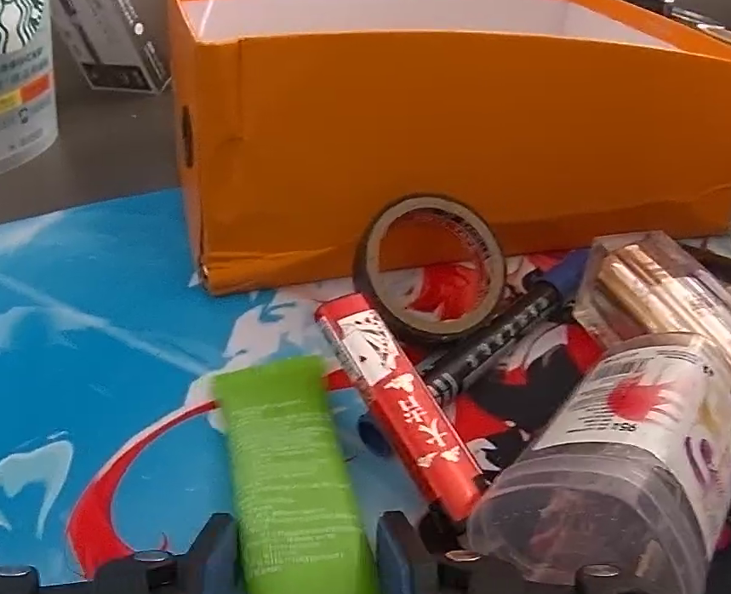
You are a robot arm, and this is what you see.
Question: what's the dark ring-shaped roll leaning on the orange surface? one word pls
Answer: Tape

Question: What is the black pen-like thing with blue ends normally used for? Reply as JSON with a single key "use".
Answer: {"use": "writing or marking"}

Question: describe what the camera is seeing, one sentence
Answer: An open orange box sits behind a clutter of small items, including a green tube, a red tube, a roll of tape and clear plastic containers, on a colourful blue, red and white printed mat.

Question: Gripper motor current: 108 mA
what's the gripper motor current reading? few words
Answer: It's 108 mA

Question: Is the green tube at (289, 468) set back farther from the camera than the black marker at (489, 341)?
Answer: no

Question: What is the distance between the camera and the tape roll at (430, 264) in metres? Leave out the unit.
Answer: 0.275

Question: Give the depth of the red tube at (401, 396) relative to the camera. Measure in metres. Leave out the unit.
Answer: 0.177

